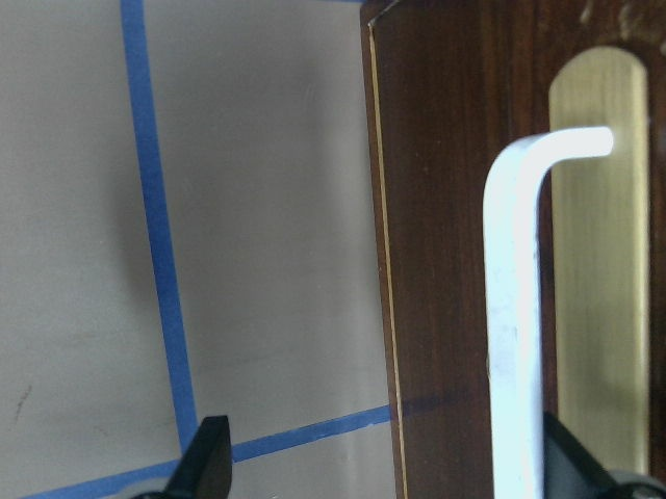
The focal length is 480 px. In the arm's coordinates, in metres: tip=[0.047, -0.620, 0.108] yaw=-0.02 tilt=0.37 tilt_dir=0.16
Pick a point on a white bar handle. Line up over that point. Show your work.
White bar handle: at (515, 311)
Spot straight below the gripper: (286, 347)
Error right in the picture ≈ 0.016 m
Error up in the picture ≈ 0.044 m
Picture right, in the arm's axes = (cos(yaw), sin(yaw)) = (cos(-0.02), sin(-0.02)) = (1.000, -0.020)
Picture up, in the arm's axes = (-sin(yaw), cos(yaw)) = (0.020, 1.000)
Move = error right × picture right + error up × picture up = 0.016 × (1.000, -0.020) + 0.044 × (0.020, 1.000) = (0.017, 0.044) m
Target = tip + move = (0.047, -0.620) + (0.017, 0.044) = (0.064, -0.576) m
Length of the move = √(0.017² + 0.044²) = 0.047 m
Lined up already (within 0.02 m)? 0.047 ≥ 0.02, so no
